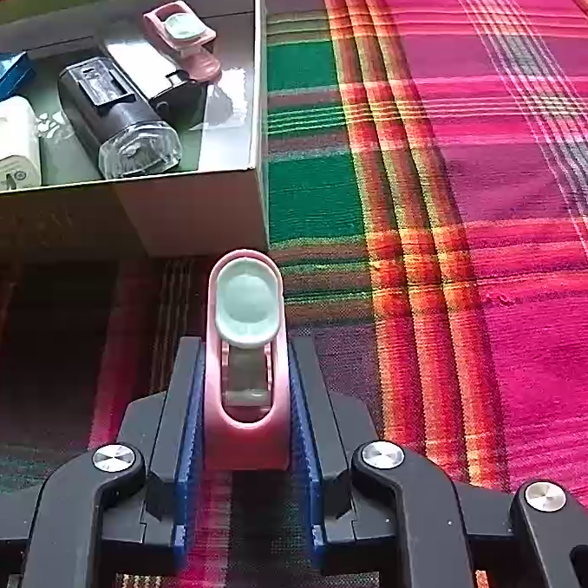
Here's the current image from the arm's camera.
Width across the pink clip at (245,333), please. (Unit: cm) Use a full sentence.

The width of the pink clip at (245,333) is 1.8 centimetres.

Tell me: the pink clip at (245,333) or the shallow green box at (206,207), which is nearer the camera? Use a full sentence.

Of the pink clip at (245,333) and the shallow green box at (206,207), the lower depth value goes to the pink clip.

